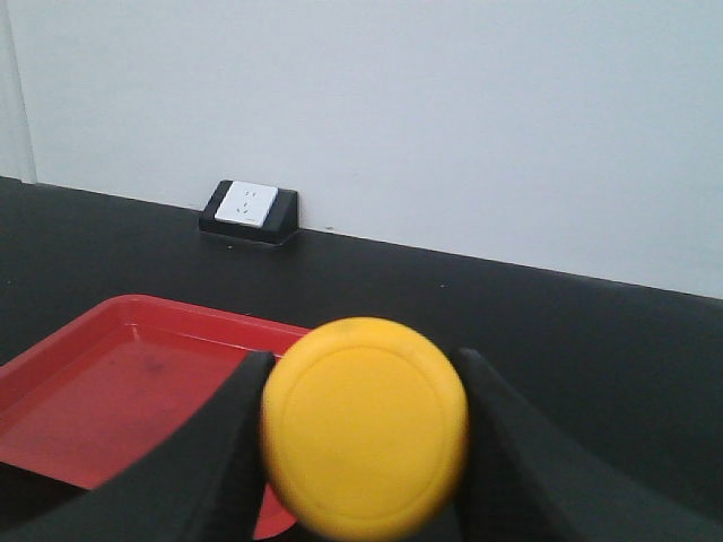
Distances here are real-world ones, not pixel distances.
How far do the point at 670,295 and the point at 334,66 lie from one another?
2.021 ft

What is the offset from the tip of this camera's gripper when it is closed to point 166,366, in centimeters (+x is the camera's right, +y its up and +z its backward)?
(-20.7, -9.1, -48.0)

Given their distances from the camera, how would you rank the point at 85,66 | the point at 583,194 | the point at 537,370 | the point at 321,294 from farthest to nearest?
the point at 85,66 > the point at 583,194 > the point at 321,294 > the point at 537,370

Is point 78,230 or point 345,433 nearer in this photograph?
point 345,433

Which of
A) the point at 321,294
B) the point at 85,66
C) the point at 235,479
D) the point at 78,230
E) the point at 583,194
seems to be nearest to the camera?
the point at 235,479

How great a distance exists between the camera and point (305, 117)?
3.019ft

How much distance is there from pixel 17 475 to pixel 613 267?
0.802 metres

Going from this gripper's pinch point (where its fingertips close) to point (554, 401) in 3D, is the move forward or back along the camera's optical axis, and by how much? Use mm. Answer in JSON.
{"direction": "forward", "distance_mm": 471}

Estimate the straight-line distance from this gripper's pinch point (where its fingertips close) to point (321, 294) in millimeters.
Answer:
659

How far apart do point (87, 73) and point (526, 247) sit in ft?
2.721

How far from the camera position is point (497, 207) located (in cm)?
88.3

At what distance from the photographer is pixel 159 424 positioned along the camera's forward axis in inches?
20.44

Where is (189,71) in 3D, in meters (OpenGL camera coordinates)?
(-0.288, 0.309, -0.950)

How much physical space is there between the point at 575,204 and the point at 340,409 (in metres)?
0.828

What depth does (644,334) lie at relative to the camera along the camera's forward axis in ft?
2.388

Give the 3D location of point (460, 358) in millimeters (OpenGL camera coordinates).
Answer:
(20, -21, -110)

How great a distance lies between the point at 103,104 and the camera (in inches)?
40.43

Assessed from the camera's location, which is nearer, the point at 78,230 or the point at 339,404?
the point at 339,404

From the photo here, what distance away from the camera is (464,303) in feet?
2.552

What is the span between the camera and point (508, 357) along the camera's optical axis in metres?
0.661

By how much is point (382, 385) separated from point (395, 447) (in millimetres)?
18

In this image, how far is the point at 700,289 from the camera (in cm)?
84.1

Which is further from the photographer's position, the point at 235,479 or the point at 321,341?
the point at 321,341

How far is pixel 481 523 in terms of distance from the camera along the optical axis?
9.2 centimetres

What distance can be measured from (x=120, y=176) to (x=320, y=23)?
50.3cm

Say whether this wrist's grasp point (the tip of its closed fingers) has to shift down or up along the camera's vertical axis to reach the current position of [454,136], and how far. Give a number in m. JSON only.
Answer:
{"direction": "up", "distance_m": 0.211}

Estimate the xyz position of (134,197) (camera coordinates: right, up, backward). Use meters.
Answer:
(-0.435, 0.110, -1.086)
